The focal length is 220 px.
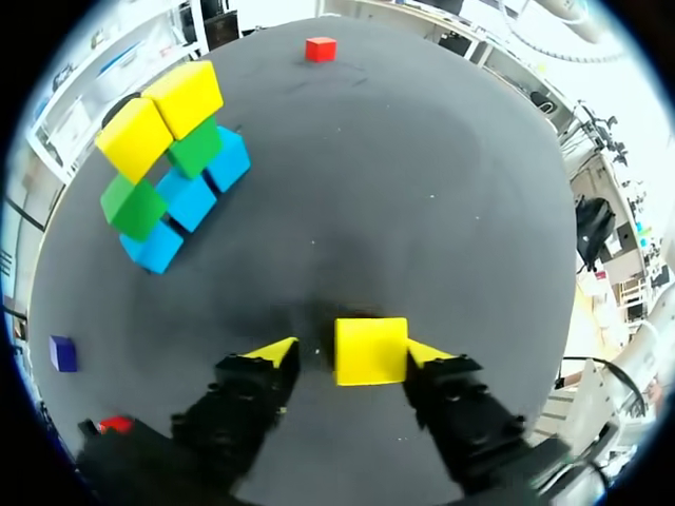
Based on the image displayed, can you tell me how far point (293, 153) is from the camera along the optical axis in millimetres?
149

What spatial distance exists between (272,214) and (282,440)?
0.459 feet

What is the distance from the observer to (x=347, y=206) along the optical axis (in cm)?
14.1

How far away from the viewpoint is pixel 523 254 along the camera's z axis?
15.2 centimetres

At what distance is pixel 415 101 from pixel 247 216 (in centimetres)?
21.0

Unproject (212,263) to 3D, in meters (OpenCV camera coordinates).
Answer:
(-0.083, 0.003, 0.119)

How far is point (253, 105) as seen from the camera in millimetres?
164

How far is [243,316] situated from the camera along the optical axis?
0.370ft

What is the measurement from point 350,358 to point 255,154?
152 millimetres

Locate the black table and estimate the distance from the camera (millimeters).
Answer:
(422, 190), 153 millimeters

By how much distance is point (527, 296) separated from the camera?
14.0cm

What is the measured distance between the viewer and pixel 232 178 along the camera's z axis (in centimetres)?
13.1

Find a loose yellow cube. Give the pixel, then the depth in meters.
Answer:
[370, 350], 0.091 meters

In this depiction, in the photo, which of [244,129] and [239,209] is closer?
[239,209]

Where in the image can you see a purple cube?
[63, 353]

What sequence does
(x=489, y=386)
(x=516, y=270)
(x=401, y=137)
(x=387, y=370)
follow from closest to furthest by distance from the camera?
(x=387, y=370) < (x=489, y=386) < (x=516, y=270) < (x=401, y=137)

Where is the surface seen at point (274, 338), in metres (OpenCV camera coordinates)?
(-0.040, 0.045, 0.112)

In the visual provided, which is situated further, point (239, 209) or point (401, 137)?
point (401, 137)

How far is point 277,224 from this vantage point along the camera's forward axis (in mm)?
131

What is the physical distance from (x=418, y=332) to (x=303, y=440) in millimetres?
95
